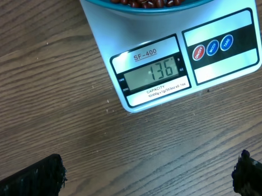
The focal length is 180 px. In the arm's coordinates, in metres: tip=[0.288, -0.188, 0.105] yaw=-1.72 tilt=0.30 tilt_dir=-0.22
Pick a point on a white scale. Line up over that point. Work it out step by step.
White scale: pixel (158, 73)
Spot straight below the gripper: (150, 114)
Error right in the picture ≈ 0.007 m
Error up in the picture ≈ 0.047 m
Picture right, in the arm's axes = (cos(yaw), sin(yaw)) = (cos(-1.72), sin(-1.72)) = (-0.149, -0.989)
Picture up, in the arm's axes = (-sin(yaw), cos(yaw)) = (0.989, -0.149)
Move = error right × picture right + error up × picture up = 0.007 × (-0.149, -0.989) + 0.047 × (0.989, -0.149) = (0.045, -0.014) m
New position = tip + move = (0.288, -0.188) + (0.045, -0.014) = (0.333, -0.202) m
Length of the move = √(0.045² + (-0.014)²) = 0.047 m
Lined up already (within 0.02 m)? 0.047 ≥ 0.02, so no
